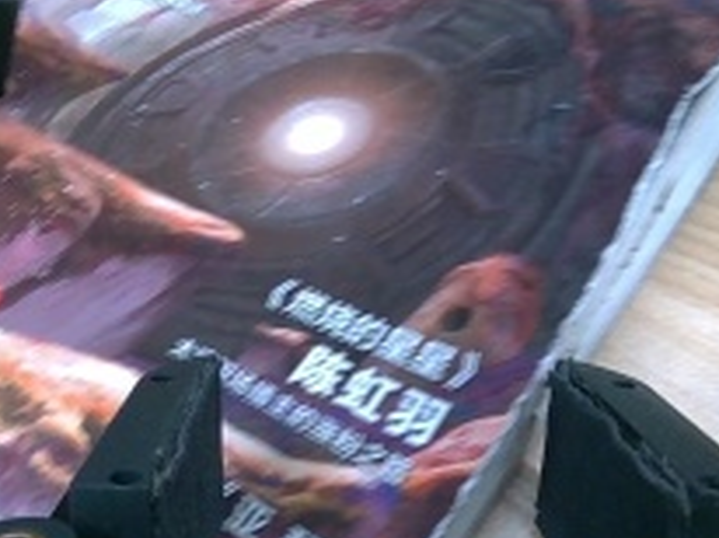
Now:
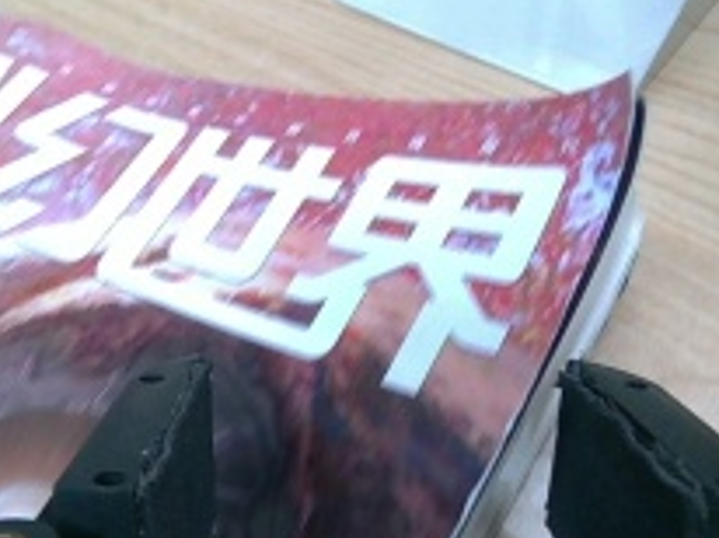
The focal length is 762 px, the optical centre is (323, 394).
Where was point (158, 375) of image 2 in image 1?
on the gripper
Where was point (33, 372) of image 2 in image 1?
[318, 30]
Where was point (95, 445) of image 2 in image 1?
on the gripper
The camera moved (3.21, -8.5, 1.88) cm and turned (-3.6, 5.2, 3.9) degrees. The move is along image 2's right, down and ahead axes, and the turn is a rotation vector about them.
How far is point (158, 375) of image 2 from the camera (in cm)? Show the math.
In image 1: it moves with the camera, so can't triangulate
Depth by eye ≈ 9.5 cm
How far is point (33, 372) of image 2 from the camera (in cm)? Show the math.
In image 1: (318, 30)
Lens distortion: small
Without the rotation = (318, 30) rotated by (3.6, -5.2, -3.9) degrees = (220, -30)
Shift in y = -30 - 372 = -402 px
Pixels from centre = -30 - 394 = -424 px
Depth = (focal length * move down - pixels from centre * move ahead) / shift = (762 * (-8.5) - (-424) * 1.88) / (-402) = (-6477 - (-797.12)) / (-402) = -5679.88 / (-402) = 14.1 cm
